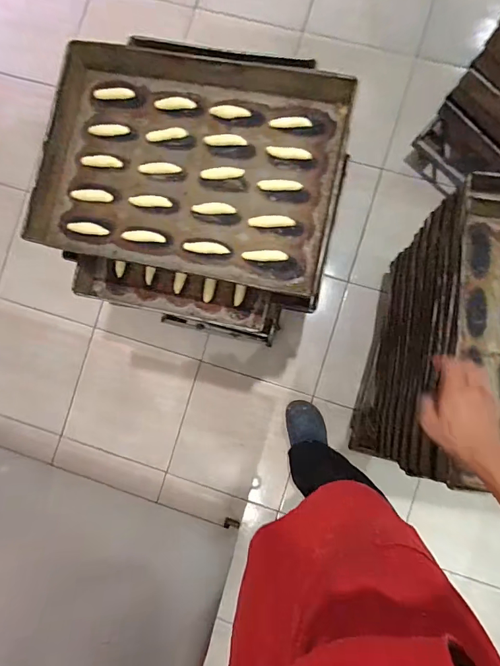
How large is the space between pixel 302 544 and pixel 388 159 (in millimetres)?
1197

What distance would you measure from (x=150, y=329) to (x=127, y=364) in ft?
0.513

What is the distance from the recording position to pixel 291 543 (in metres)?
0.726

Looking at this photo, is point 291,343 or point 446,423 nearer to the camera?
point 446,423

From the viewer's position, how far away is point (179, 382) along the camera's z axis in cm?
138.5

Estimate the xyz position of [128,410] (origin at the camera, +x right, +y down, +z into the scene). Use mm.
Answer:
(-436, 278, 1417)

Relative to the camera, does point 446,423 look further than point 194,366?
No

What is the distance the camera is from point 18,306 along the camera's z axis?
1495mm

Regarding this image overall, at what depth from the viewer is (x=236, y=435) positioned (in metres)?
1.360

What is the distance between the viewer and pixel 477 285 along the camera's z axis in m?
0.736

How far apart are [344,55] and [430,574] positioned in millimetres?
1384

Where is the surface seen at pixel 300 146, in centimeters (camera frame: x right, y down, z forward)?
(9.0, -33.1, 70.1)

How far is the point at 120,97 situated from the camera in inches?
29.11

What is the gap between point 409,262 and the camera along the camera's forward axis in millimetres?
979

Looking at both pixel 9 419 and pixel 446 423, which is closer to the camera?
pixel 446 423

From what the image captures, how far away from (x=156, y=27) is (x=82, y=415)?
4.479 feet

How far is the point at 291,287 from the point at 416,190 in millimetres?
894

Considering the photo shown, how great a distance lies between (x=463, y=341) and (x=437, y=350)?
0.046 m

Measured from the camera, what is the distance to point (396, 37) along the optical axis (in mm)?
1381

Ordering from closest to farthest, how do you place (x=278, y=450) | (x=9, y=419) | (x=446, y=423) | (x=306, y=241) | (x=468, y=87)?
1. (x=446, y=423)
2. (x=306, y=241)
3. (x=468, y=87)
4. (x=278, y=450)
5. (x=9, y=419)

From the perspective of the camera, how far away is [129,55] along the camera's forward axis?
2.398ft

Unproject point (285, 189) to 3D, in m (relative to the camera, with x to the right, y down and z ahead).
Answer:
(0.063, -0.252, 0.694)

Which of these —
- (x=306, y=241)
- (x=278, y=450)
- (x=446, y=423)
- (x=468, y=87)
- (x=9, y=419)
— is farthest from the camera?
(x=9, y=419)
